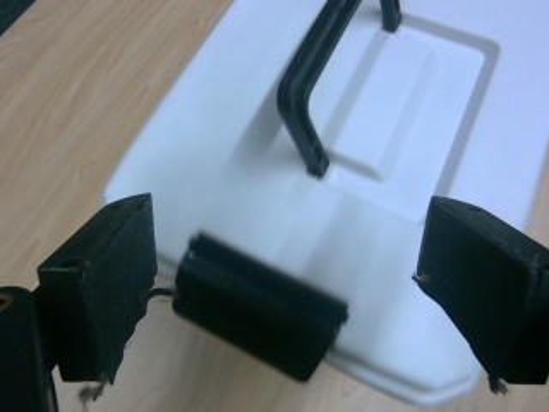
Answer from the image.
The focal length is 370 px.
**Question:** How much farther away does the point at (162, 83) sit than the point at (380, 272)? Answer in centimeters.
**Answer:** About 21.2cm

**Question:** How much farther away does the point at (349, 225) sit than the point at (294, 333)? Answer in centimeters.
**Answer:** About 3.3cm

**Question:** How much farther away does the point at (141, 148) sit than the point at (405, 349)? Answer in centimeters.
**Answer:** About 3.3cm

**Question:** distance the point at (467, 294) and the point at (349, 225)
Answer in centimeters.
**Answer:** About 7.9cm

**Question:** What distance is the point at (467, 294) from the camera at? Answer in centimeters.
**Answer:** About 8.5cm

